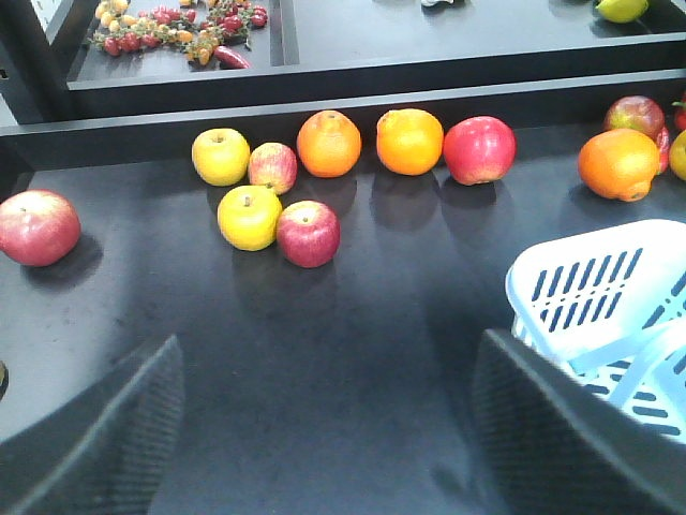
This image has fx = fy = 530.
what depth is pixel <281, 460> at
Its depth is about 49.1 centimetres.
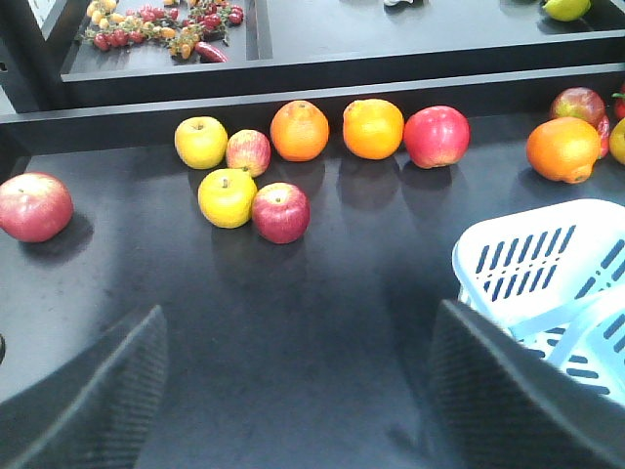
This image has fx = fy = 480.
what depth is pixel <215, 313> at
Its depth is about 57.7 centimetres.
